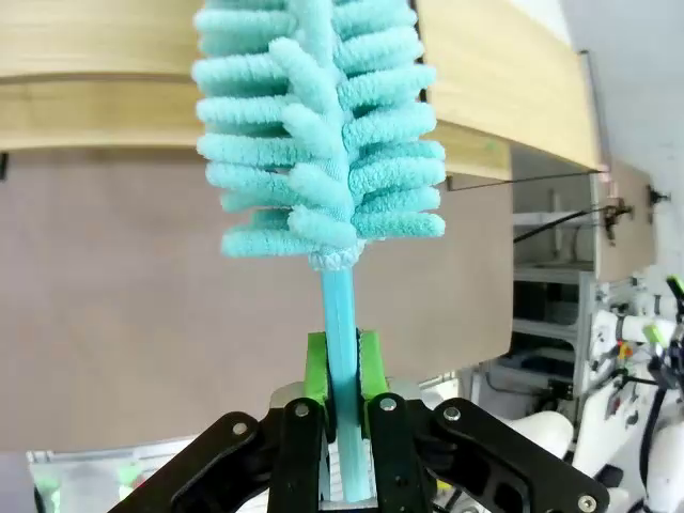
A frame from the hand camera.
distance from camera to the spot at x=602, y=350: 1.507 m
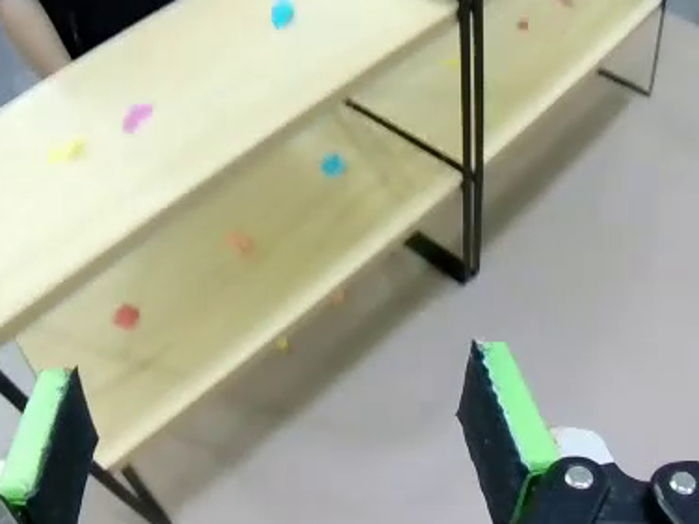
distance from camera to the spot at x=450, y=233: 0.746 m
